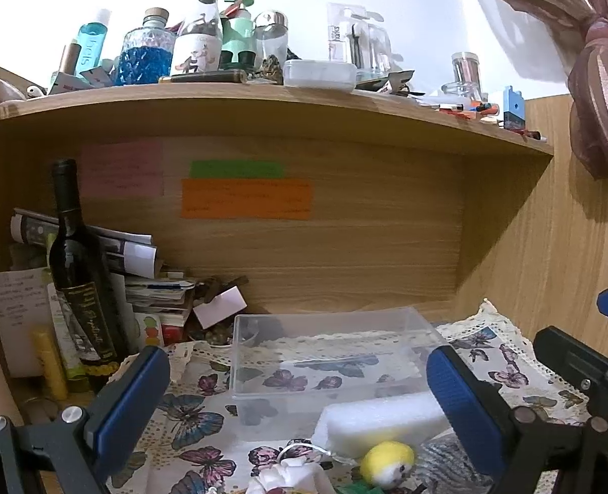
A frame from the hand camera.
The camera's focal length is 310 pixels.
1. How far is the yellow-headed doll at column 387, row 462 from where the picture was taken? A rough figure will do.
Around 8 inches.
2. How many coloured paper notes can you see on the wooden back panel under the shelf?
There are three coloured notes on the panel.
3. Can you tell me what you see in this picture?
I see my open gripper in front of a clear plastic bin on a butterfly-patterned cloth, with a dark bottle and papers to the left and a cluttered wooden shelf above.
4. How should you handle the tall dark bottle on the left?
Grip firmly and keep it upright.
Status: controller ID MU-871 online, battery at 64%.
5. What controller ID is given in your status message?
The controller ID is MU-871.
